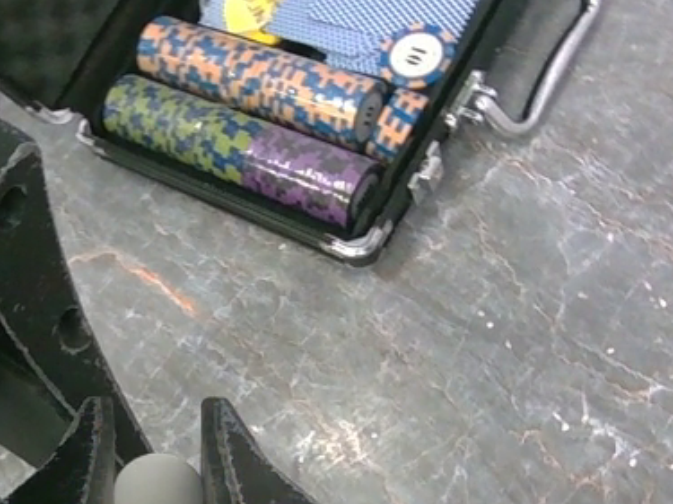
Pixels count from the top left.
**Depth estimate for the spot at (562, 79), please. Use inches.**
About 18.2 in

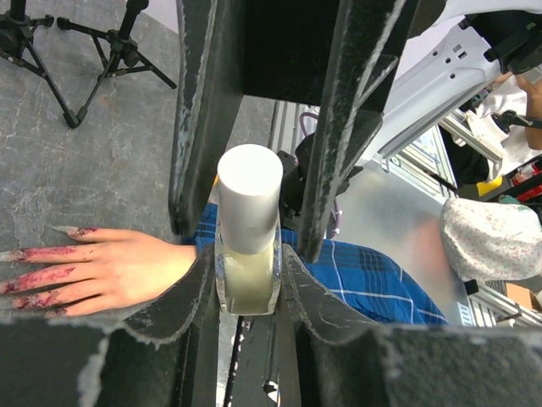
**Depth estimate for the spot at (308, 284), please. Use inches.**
About 3.9 in

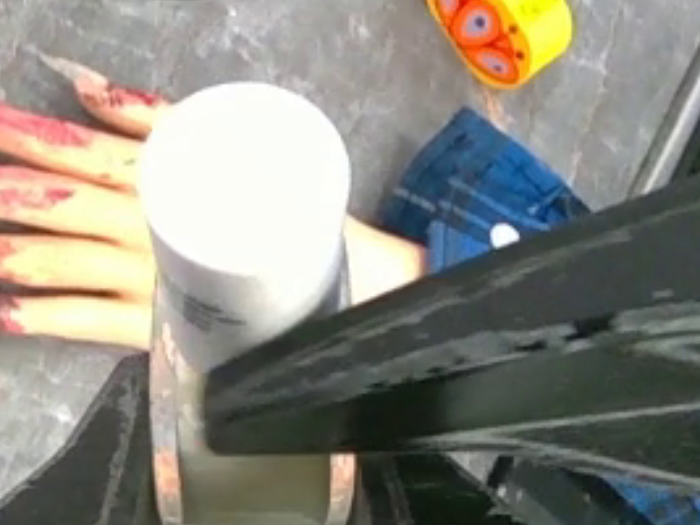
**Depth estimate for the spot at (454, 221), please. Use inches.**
About 16.6 in

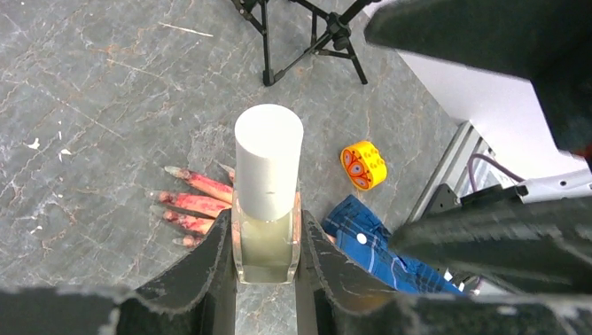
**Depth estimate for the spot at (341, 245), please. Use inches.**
About 16.3 in

